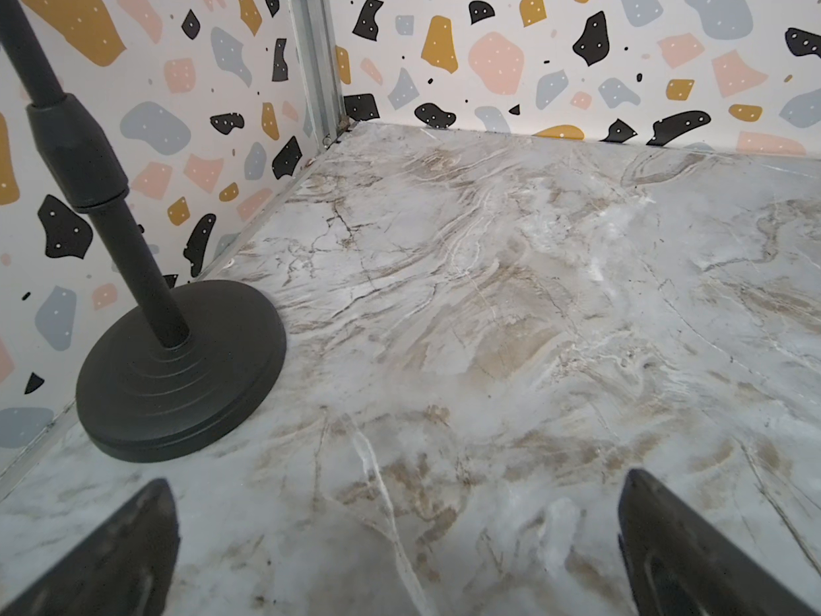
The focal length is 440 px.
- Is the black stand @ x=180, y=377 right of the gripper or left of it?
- left
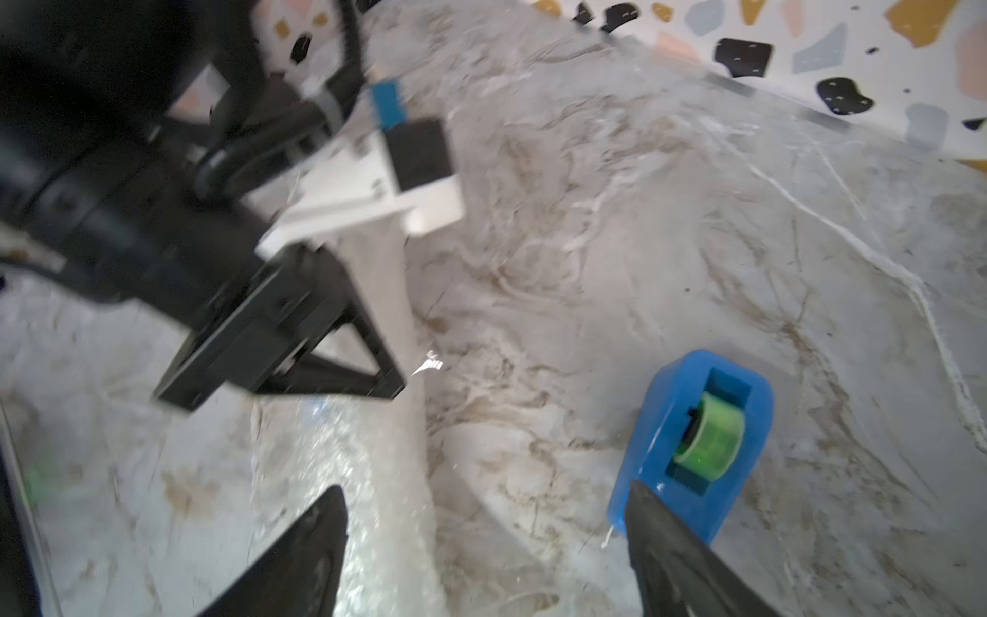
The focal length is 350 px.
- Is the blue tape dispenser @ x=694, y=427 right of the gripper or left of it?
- right
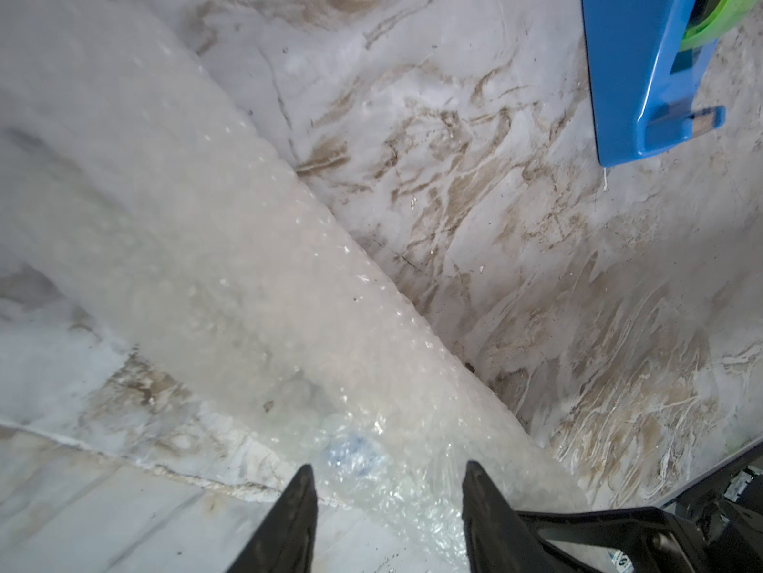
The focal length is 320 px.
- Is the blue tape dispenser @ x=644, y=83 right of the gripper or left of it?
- right
